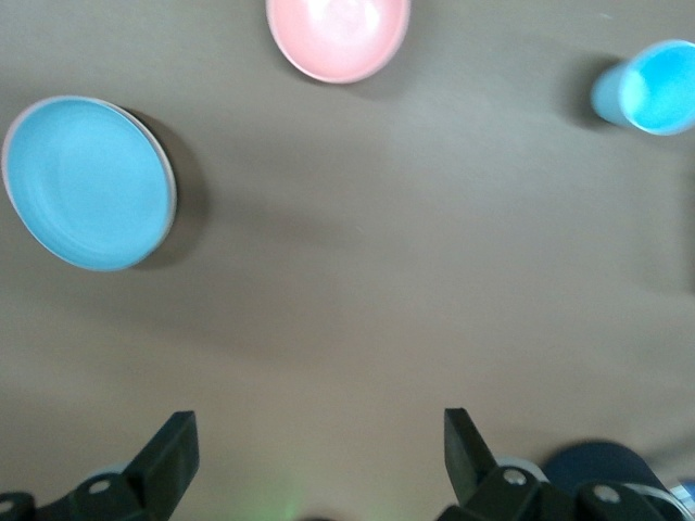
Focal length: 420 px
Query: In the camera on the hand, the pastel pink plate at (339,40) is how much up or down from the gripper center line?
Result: up by 26.5 cm
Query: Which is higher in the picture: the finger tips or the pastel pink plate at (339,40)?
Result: the pastel pink plate at (339,40)
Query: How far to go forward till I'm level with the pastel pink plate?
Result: approx. 32.3 cm
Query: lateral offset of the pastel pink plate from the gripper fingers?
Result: right by 0.2 cm
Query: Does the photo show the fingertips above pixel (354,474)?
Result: yes
